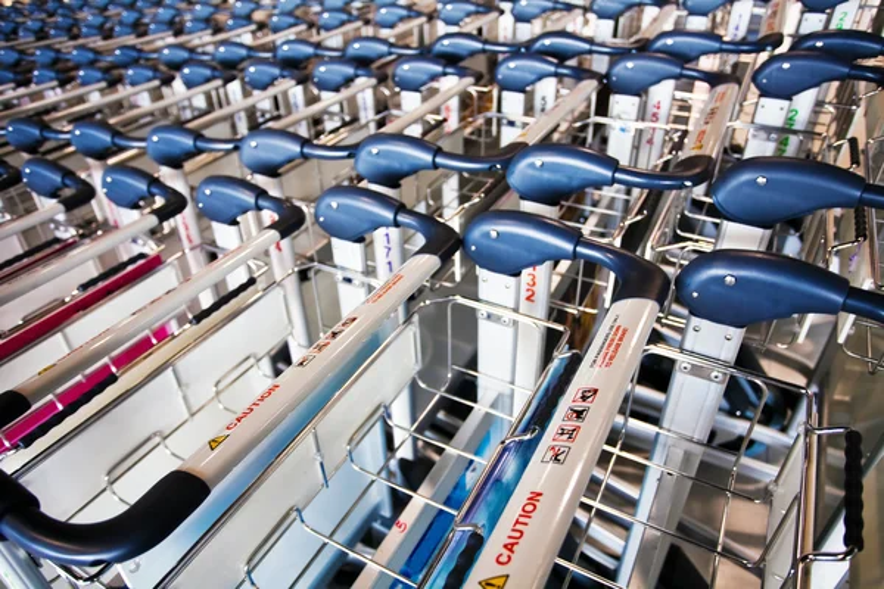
From where the camera is, is the spot at pixel x=324, y=404 the more distant one compared to the black rubber grip located at x=853, y=491?
Yes
Is the spot at pixel x=816, y=196 more than 70 inches from where the picture was taken?
No
Please tell me the depth of the spot at pixel x=528, y=249 as seen from the camera. (Unit: inches) Round it. Digits only.
45
Need depth of the spot at pixel x=681, y=466 from the camera. (Unit: inches) Round it. Digits only.
50
